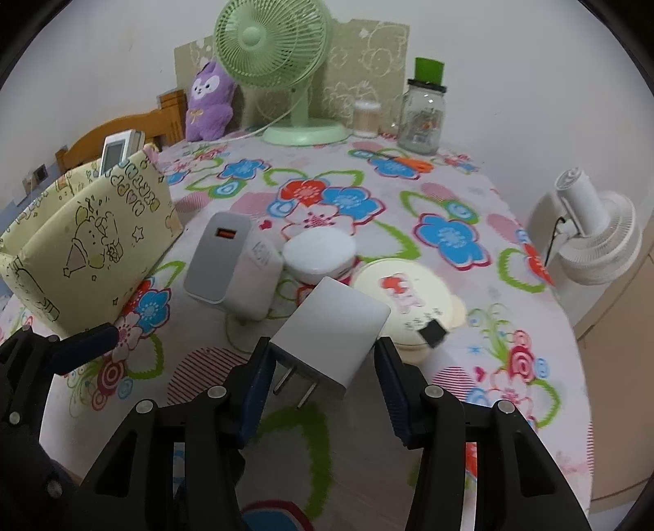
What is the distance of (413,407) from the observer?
69 mm

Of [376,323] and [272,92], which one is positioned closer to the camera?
[376,323]

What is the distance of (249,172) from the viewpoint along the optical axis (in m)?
0.314

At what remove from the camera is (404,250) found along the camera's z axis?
0.204m

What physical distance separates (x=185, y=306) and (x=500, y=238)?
0.308 metres

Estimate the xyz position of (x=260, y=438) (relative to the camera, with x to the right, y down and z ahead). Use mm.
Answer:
(-33, 80, 105)

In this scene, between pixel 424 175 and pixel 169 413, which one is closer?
pixel 169 413

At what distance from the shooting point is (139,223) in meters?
0.157

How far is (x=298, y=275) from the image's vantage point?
17.1 centimetres

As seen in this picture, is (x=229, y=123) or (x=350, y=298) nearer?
(x=350, y=298)

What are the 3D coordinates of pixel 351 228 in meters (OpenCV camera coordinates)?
(0.024, -0.046, 0.223)

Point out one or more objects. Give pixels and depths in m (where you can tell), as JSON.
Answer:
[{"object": "floral counter", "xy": [470, 368], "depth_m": 0.131}, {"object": "white charger", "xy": [335, 323], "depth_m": 0.110}, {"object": "grey charger", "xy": [229, 266], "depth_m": 0.110}, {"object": "cream round tin", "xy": [401, 294], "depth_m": 0.160}, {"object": "yellow fabric organizer", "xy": [94, 245]}, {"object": "white remote", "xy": [117, 153]}]

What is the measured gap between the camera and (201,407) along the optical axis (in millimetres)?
66

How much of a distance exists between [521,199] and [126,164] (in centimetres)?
80.0

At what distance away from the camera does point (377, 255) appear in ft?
0.651

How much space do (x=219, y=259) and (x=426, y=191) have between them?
26.8cm

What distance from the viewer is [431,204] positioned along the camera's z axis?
0.264 metres

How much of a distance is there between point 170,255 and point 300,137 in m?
0.318
